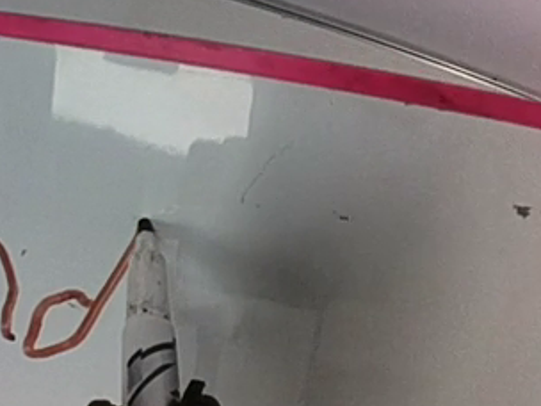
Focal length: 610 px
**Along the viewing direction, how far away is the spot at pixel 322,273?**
0.144 meters

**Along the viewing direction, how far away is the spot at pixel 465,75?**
0.539 meters

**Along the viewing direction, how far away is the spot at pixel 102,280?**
0.147 meters

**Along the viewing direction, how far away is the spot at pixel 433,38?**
0.563 meters

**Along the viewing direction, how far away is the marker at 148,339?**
0.107 meters

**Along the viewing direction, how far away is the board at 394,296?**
0.145 meters

